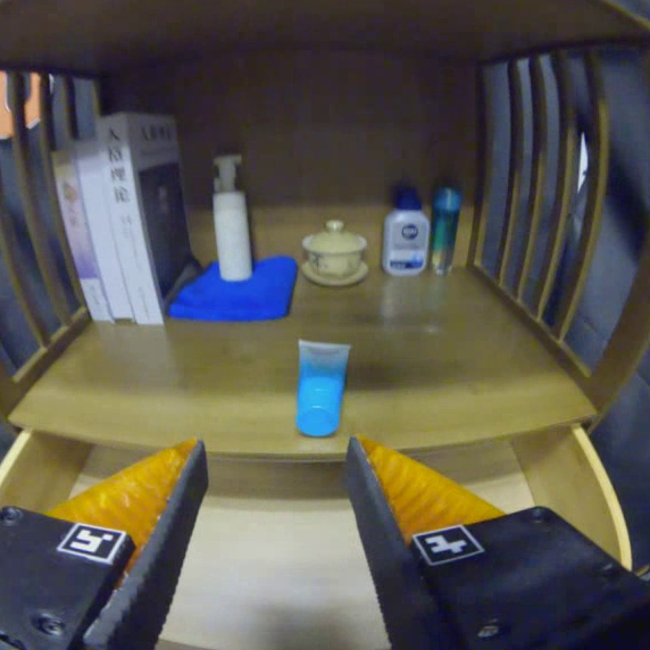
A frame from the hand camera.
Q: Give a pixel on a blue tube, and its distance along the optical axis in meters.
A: (321, 389), 0.255 m
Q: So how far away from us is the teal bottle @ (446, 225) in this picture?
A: I'd say 0.474 m.
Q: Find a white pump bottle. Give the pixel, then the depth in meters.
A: (231, 222), 0.464 m
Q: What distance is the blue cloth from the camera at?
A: About 0.434 m.
